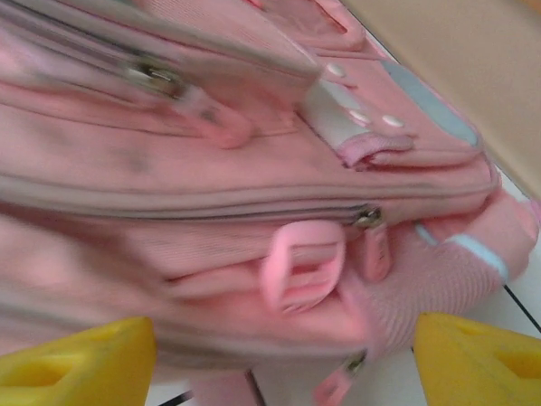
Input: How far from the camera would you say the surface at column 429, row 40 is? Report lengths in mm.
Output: 408
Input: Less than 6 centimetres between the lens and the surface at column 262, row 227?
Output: no
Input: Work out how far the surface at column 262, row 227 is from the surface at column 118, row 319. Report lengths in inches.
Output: 2.2
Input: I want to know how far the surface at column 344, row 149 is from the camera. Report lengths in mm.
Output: 168
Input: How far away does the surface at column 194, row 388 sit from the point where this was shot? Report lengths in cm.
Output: 18.2
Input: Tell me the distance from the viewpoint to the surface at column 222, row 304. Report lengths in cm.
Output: 12.3
